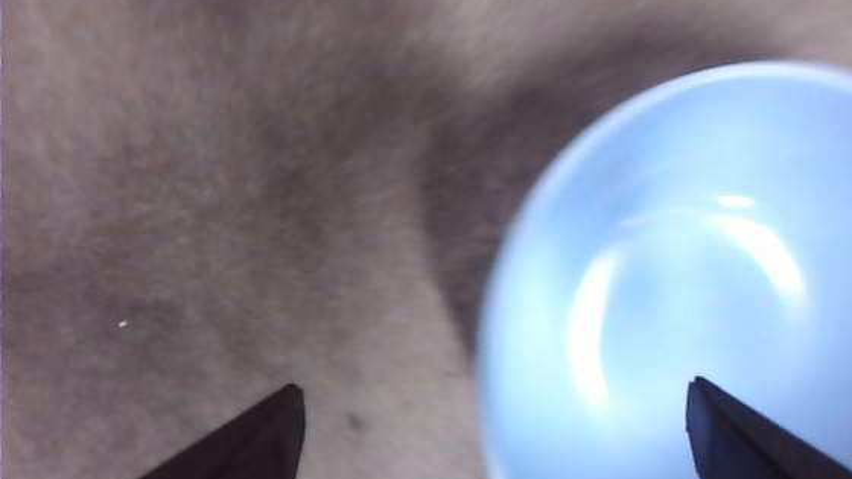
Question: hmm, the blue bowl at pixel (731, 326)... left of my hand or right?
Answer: right

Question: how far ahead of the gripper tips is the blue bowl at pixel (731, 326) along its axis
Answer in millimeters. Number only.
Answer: 61

